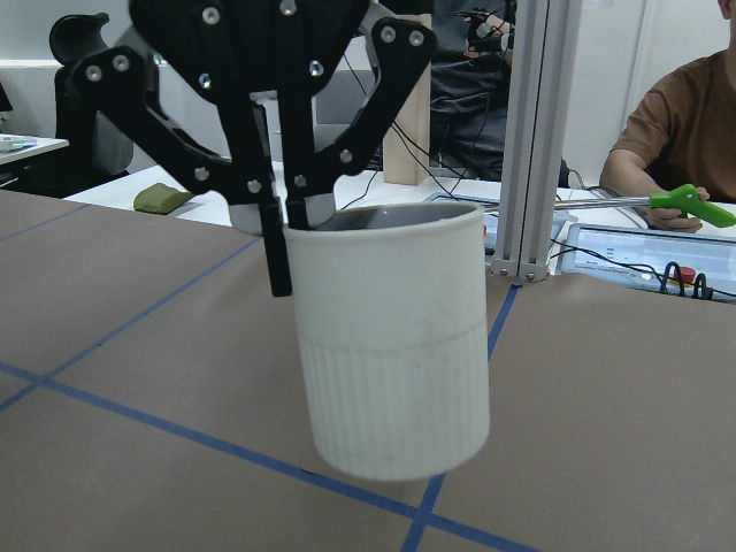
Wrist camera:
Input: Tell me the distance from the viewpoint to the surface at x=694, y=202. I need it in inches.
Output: Its depth is about 37.5 inches.
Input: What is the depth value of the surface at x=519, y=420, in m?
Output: 0.455 metres.
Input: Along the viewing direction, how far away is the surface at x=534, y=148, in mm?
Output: Approximately 593 millimetres.
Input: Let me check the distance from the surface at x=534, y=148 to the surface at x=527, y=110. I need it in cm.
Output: Roughly 4.2 centimetres.
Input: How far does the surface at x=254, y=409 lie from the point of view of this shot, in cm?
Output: Maybe 47.7 centimetres.
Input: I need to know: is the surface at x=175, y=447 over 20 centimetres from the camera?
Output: yes
